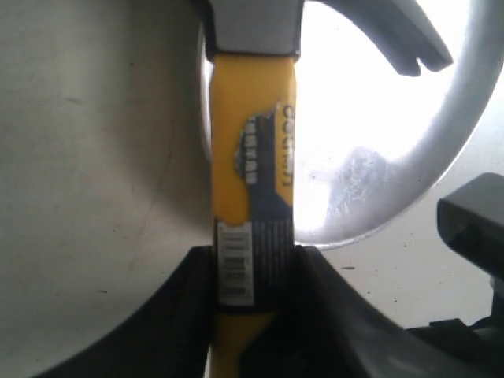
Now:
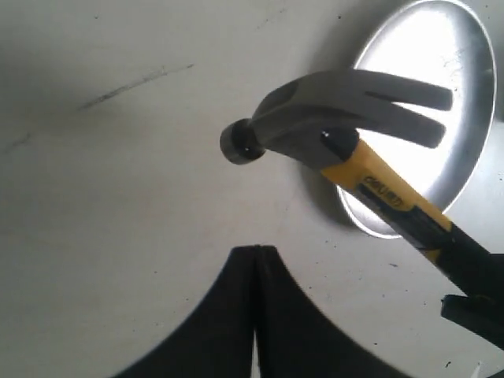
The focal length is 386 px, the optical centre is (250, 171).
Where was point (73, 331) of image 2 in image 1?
out of view
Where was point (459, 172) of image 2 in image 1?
[452, 133]
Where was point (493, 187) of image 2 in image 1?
[501, 145]
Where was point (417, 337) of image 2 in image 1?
hidden
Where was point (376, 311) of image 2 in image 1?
hidden
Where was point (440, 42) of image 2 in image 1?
out of view
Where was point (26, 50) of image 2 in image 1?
out of view
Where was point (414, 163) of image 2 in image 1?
[379, 127]
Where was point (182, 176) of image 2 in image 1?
out of view
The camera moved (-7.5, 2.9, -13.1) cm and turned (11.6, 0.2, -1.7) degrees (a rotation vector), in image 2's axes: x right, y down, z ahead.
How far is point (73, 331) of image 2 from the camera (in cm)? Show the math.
Same point in image 1: out of view, so can't triangulate
Depth: about 22.7 cm
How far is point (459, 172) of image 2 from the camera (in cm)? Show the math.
Same point in image 1: (452, 133)
Lens distortion: small
Without the rotation = (452, 133) rotated by (-11.6, -0.2, 1.7) degrees = (451, 217)
Shift in y = 217 - 172 = 45 px
Pixels from centre = 217 - 171 = 46 px
Depth = (focal length * move down - pixels from centre * move ahead) / shift = (386 * 2.9 - 46 * (-13.1)) / 45 = (1119.4 - (-602.6)) / 45 = 1722 / 45 = 38.3 cm
